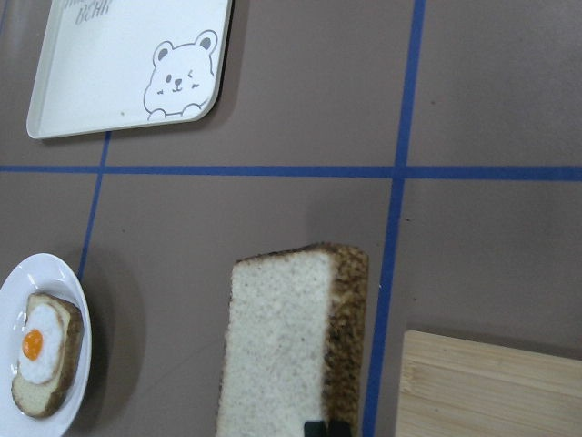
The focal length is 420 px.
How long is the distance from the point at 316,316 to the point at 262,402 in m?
0.047

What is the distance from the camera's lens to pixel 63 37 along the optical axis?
657 millimetres

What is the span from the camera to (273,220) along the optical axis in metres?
0.397

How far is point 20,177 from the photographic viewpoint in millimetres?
653

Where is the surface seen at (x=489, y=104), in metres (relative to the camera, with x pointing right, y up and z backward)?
(0.148, 0.084, -0.314)

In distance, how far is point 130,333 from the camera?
0.466m

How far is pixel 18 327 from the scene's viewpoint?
536 millimetres

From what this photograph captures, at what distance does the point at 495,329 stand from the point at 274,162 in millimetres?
237

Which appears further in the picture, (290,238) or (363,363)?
(290,238)

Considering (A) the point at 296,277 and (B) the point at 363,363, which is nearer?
(A) the point at 296,277

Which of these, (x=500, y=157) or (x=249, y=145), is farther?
(x=249, y=145)

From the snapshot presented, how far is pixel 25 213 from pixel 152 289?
1.016ft

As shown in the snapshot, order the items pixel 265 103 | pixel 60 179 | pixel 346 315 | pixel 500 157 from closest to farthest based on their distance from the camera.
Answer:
pixel 346 315
pixel 500 157
pixel 265 103
pixel 60 179

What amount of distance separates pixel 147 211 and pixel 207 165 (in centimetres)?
9.8

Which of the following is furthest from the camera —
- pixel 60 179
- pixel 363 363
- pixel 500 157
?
pixel 60 179

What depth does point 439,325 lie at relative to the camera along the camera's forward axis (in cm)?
30.5

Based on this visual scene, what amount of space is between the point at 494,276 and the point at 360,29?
0.798ft

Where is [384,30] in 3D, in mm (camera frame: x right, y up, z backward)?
(81, 164, -370)

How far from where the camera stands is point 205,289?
0.425 metres

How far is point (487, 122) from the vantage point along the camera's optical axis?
0.313 m

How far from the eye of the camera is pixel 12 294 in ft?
1.792

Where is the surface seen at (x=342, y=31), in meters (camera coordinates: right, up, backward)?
(0.047, 0.173, -0.393)

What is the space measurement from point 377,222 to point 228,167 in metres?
0.174
